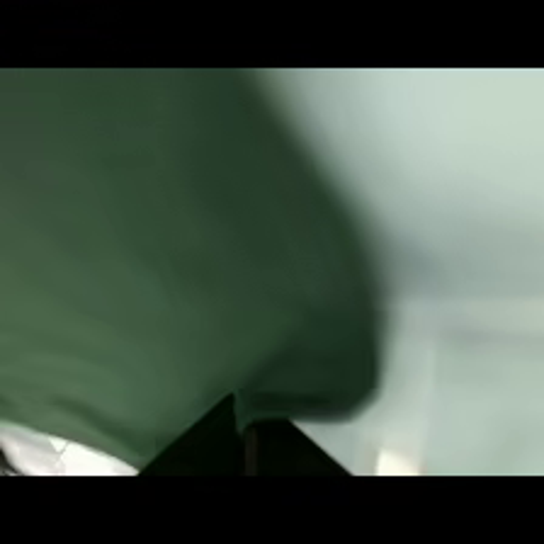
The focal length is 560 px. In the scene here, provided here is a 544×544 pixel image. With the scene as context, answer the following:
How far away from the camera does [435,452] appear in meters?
0.181

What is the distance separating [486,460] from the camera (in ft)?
0.555

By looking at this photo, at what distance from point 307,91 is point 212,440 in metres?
0.092

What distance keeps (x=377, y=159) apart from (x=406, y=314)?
46 millimetres

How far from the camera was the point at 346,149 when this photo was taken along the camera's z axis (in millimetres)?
136

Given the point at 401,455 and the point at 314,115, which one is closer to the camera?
the point at 314,115

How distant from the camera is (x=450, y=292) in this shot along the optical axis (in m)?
0.143

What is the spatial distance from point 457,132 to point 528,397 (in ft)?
0.242

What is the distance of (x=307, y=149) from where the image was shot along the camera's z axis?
14.1cm

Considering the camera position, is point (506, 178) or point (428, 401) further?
point (428, 401)

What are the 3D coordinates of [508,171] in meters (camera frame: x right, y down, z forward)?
(0.057, -0.027, 0.117)

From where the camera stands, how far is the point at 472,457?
6.79 inches

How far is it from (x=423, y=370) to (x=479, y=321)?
0.027 m

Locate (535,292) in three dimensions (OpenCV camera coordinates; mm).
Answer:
(69, -2, 129)

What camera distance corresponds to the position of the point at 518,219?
0.399 feet

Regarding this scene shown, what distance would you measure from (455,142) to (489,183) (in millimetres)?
12

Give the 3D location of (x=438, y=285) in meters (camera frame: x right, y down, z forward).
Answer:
(0.052, -0.004, 0.144)

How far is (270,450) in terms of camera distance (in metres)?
0.146

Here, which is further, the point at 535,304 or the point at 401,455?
the point at 401,455

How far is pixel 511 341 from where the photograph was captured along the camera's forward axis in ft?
0.461
